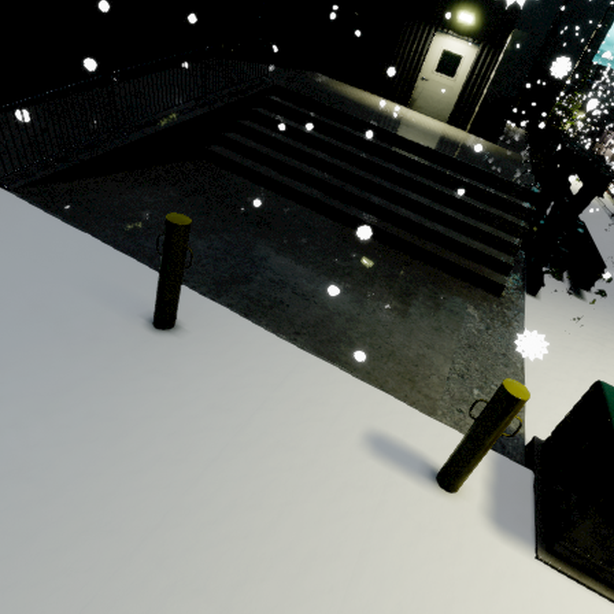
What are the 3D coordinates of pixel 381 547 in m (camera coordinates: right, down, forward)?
(0.54, 1.73, 3.10)

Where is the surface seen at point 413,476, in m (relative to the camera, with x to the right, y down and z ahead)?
(0.92, 1.46, 3.72)

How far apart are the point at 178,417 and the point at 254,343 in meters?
1.25

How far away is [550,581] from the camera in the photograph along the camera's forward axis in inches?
127

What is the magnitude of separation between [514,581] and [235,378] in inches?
109

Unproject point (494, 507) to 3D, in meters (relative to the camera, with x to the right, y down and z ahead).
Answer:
(1.61, 1.72, 3.66)

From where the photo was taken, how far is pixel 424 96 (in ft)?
49.6

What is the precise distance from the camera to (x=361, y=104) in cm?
1215

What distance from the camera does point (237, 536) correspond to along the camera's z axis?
2896mm

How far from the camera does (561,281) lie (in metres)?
9.78

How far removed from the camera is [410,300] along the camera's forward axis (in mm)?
6589

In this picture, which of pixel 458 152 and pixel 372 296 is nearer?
pixel 372 296

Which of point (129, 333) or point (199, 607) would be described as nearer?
point (199, 607)

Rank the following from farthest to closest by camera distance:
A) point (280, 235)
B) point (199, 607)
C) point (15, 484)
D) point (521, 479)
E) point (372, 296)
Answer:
1. point (280, 235)
2. point (372, 296)
3. point (521, 479)
4. point (15, 484)
5. point (199, 607)

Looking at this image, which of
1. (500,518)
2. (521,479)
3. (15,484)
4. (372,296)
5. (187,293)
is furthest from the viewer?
(372,296)

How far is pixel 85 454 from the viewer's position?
3101 millimetres

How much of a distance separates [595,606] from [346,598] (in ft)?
6.55

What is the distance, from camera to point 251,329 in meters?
4.79

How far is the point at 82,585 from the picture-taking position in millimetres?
2459

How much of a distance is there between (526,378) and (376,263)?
2929mm

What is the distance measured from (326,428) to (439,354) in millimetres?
2312

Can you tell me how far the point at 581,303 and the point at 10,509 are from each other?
9.93m

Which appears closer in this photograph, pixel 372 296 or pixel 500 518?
pixel 500 518
